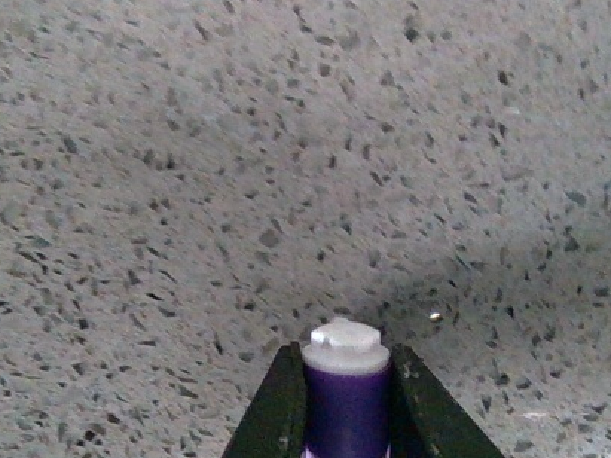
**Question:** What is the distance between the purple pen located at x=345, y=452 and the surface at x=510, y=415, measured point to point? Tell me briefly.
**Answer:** Looks like 37 mm.

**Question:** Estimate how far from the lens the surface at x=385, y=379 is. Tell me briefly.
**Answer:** Around 91 mm.

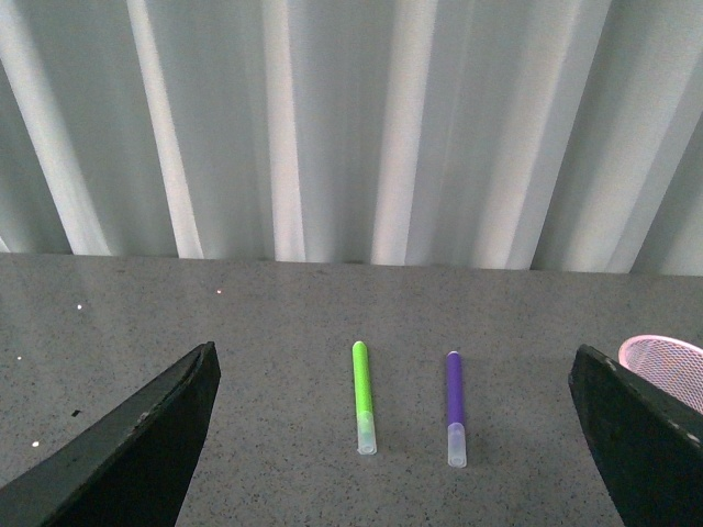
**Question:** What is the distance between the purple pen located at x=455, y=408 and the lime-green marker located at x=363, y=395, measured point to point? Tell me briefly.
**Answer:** Looks like 90 mm.

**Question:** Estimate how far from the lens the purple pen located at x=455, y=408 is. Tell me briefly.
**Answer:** Around 424 mm.

